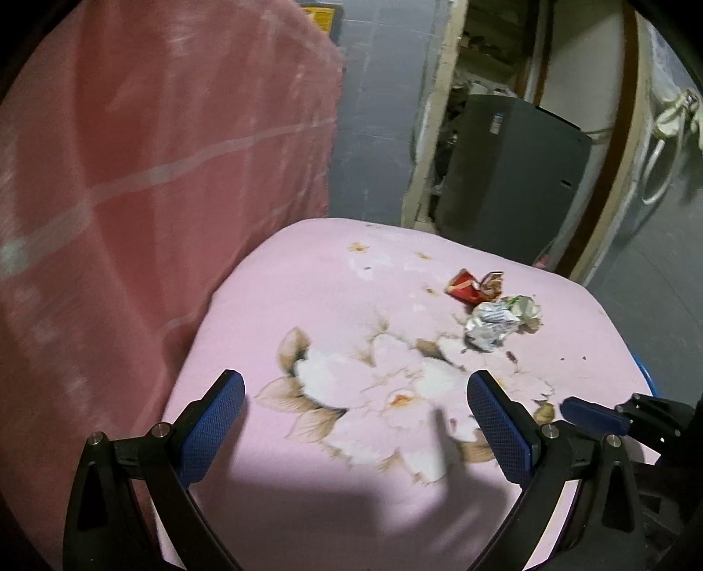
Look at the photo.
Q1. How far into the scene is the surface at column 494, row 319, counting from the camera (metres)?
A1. 0.191 metres

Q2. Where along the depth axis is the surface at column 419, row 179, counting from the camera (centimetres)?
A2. 62.2 centimetres

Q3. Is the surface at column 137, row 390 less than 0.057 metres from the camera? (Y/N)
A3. N

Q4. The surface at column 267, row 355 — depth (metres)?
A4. 0.147 metres

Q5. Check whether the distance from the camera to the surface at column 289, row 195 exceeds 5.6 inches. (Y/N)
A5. Y

